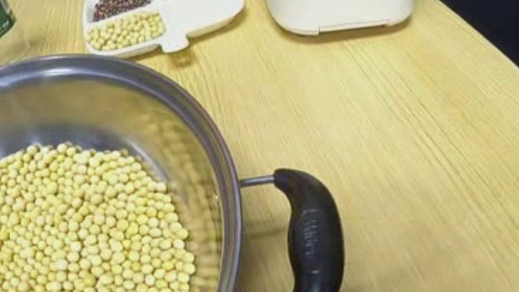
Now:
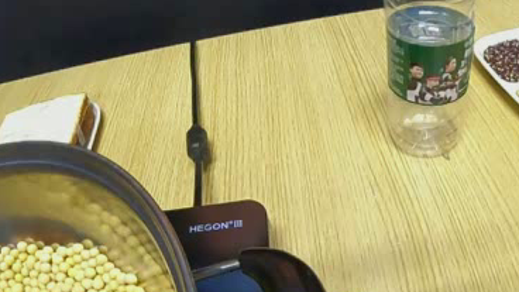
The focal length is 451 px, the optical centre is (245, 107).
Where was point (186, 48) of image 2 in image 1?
out of view
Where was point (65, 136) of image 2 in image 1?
out of view
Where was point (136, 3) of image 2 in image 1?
out of view
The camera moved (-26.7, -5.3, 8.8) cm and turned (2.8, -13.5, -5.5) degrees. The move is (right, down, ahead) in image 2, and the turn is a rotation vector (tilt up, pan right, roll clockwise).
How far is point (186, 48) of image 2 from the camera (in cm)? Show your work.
Match in image 1: out of view, so can't triangulate
Depth by eye ≈ 52.3 cm
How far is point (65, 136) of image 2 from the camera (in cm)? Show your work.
Match in image 1: out of view, so can't triangulate
Depth by eye ≈ 36.2 cm
